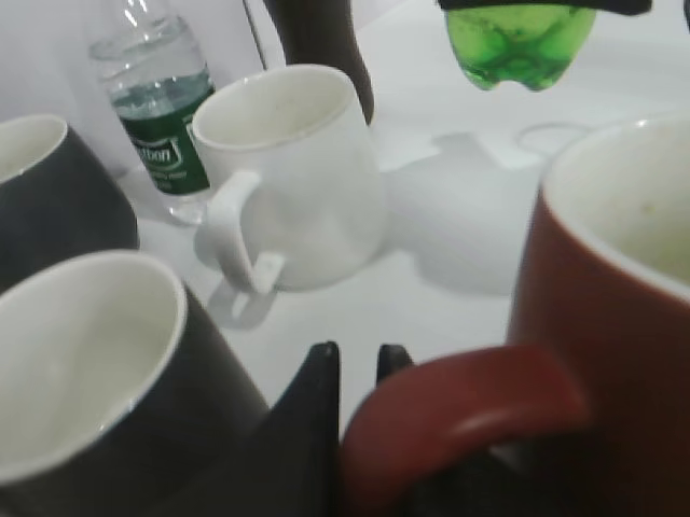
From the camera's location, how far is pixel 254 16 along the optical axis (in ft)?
1.534

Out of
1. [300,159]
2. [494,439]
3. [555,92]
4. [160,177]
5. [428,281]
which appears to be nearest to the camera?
[494,439]

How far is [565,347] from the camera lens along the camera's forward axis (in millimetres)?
74

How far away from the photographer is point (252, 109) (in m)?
0.293

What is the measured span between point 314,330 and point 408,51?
0.324 meters

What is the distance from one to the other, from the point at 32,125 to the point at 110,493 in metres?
0.247

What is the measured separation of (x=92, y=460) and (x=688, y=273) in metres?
0.144

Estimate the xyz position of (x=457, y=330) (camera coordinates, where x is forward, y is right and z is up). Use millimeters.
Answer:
(237, 50, -40)

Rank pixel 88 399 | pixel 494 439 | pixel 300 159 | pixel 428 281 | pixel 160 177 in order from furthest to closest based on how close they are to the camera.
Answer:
pixel 160 177
pixel 428 281
pixel 300 159
pixel 88 399
pixel 494 439

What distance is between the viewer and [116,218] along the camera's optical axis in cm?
31.0

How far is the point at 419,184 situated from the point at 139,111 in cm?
16.7

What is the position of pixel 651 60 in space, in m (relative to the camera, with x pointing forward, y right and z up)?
(0.382, 0.219, 0.128)

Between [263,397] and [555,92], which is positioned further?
[555,92]

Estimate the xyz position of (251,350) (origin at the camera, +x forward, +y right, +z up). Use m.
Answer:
(0.252, -0.044, -0.052)

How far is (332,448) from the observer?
0.281ft

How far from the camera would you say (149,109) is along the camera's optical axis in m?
0.295

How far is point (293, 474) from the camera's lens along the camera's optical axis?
2.74 inches

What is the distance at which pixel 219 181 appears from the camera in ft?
0.817

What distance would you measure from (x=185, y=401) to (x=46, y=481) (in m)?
0.038

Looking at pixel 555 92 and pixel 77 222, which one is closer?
pixel 77 222

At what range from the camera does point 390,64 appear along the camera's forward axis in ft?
1.552

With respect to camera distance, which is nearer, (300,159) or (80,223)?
(300,159)

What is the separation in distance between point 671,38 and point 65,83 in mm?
442
